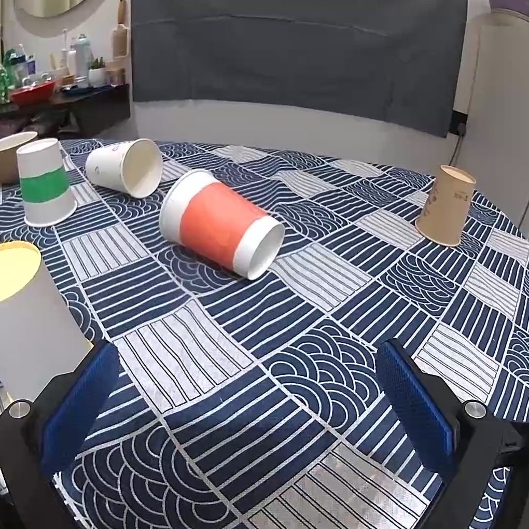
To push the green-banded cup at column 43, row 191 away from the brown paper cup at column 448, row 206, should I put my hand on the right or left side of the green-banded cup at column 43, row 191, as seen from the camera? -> right
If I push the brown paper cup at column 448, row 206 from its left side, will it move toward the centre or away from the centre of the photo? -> away from the centre
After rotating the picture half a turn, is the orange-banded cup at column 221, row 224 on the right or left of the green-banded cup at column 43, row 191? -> left
